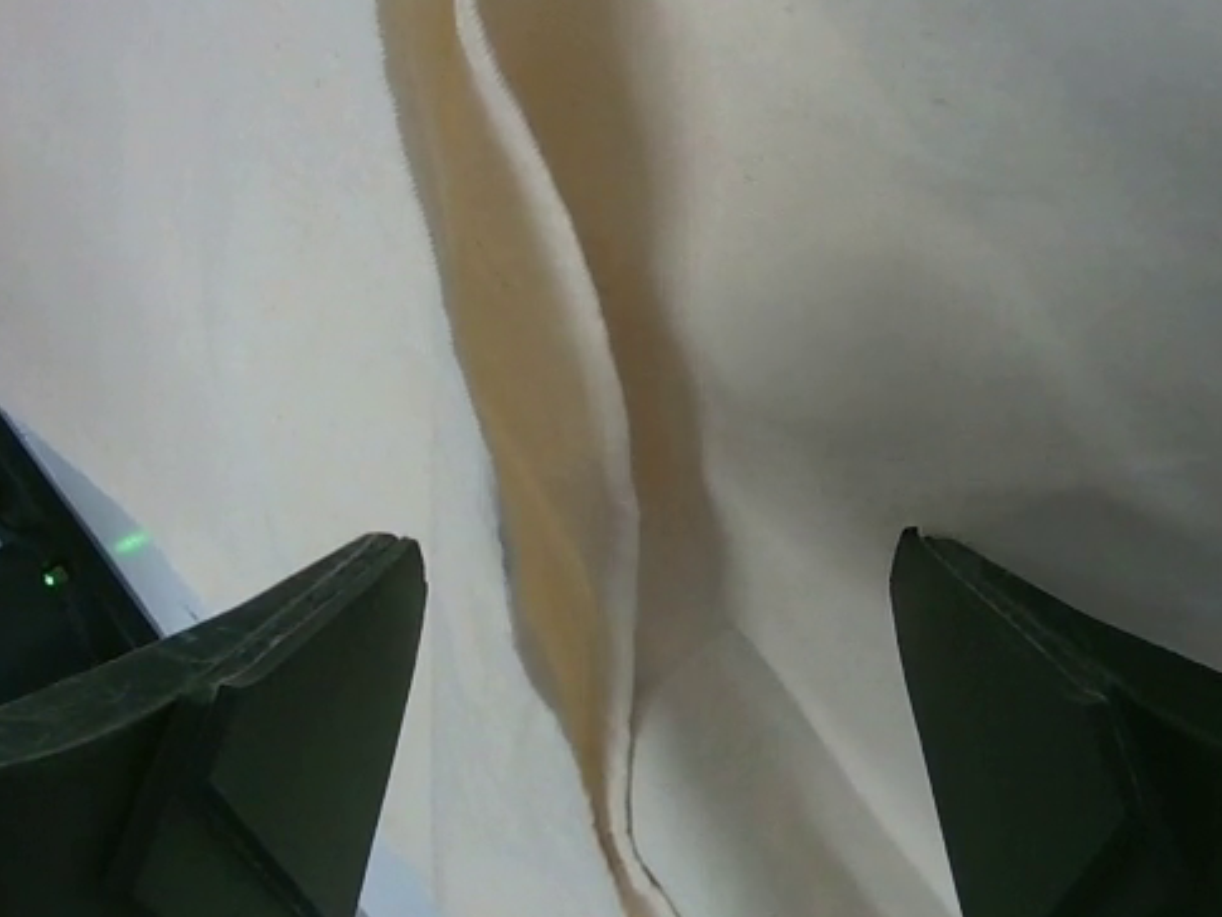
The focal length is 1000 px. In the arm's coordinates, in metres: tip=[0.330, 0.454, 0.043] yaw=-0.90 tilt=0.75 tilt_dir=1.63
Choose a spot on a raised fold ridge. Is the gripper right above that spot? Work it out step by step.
Raised fold ridge: pixel (550, 396)
Going straight down, the gripper lands at: (726, 478)
Gap right in the image: about -0.032 m
Gap up in the image: about 0.008 m
Image right, in the arm's axes = (cos(yaw), sin(yaw)) = (cos(-0.90), sin(-0.90)) = (0.622, -0.783)
Image up, in the arm's axes = (-sin(yaw), cos(yaw)) = (0.783, 0.622)
Move = gap right * image right + gap up * image up = -0.032 * (0.622, -0.783) + 0.008 * (0.783, 0.622) = (-0.014, 0.030) m
Target = tip + move = (0.330, 0.454) + (-0.014, 0.030) = (0.316, 0.484) m
Distance to move = sqrt((-0.014)^2 + 0.030^2) = 0.033 m
Lined up (within 0.02 m)? 0.033 >= 0.02, so no
